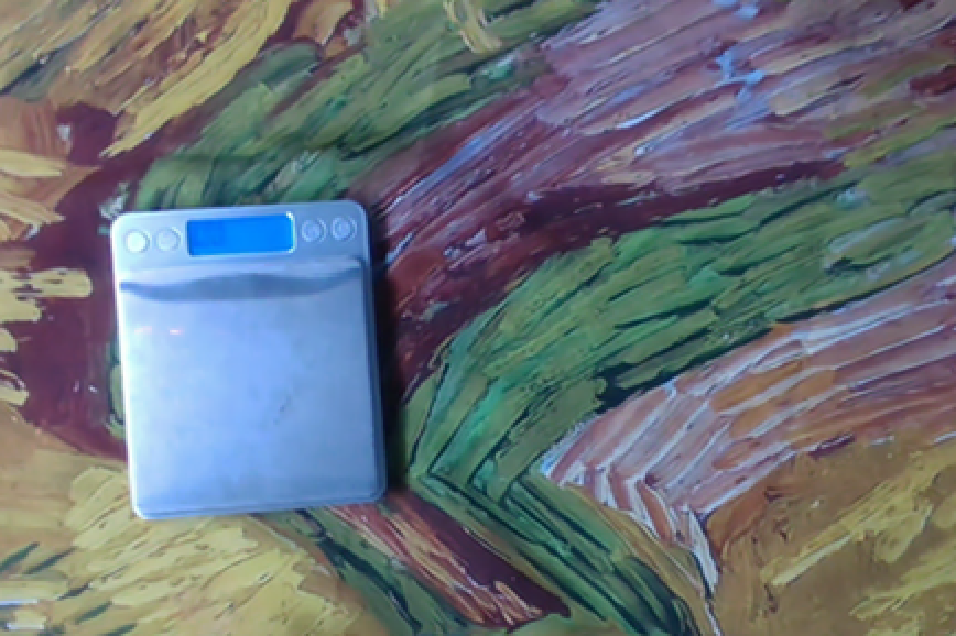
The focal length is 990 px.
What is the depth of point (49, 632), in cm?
40.6
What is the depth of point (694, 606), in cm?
41.0
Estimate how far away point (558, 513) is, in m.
0.41
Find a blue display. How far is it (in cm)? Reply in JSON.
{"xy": [258, 234], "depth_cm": 39.7}
